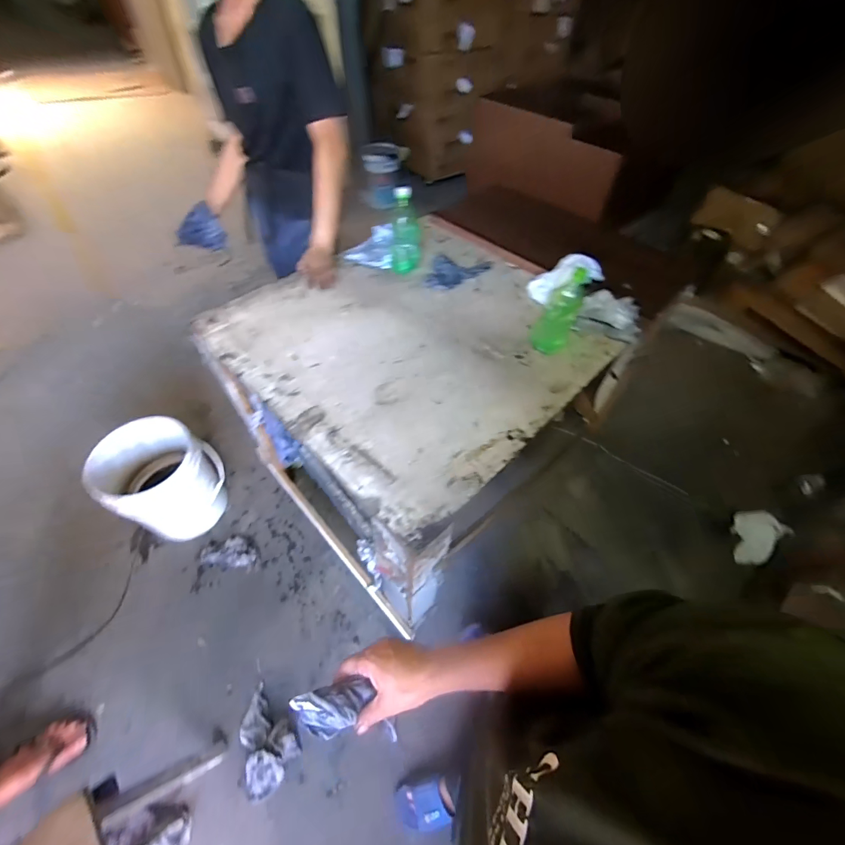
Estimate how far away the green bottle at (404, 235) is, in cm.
101.7
